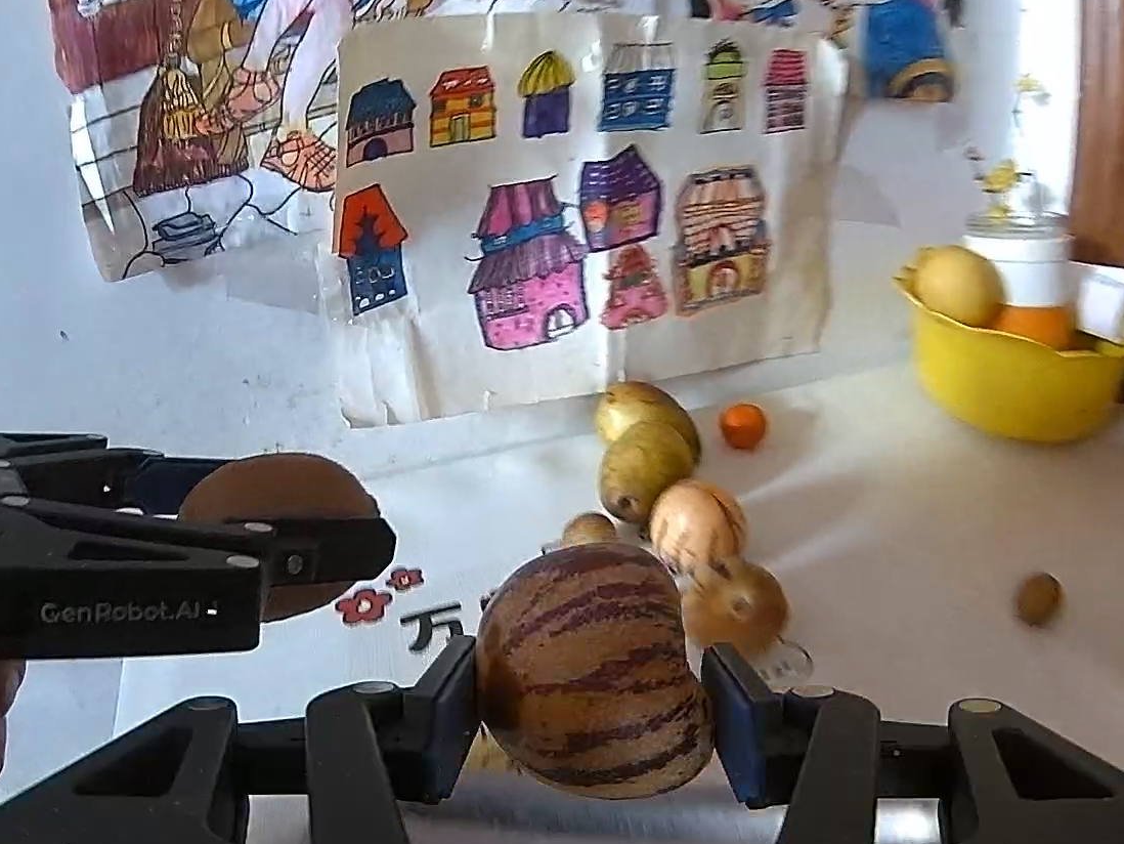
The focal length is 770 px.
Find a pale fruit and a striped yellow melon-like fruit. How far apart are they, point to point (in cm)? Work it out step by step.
Pale fruit: pixel (957, 284), depth ≈ 45.5 cm
Striped yellow melon-like fruit: pixel (588, 690), depth ≈ 11.6 cm
Offset across the image ≈ 28.9 cm
Depth offset = 45.5 - 11.6 = 33.9 cm
Distance = √(offset across the image² + depth offset²) = √(28.9² + 33.9²) = 44.5 cm
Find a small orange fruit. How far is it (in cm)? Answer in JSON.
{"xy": [741, 422], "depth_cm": 51.5}
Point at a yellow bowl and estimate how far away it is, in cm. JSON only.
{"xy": [1008, 385], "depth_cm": 46.3}
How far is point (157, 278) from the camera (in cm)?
39.9
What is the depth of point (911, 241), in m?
0.575
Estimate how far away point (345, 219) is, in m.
0.422
